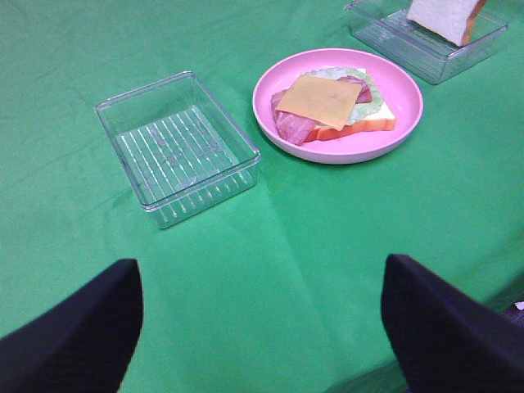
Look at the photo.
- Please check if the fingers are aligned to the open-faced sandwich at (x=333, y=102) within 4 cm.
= No
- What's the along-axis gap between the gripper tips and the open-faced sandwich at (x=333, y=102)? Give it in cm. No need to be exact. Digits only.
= 40
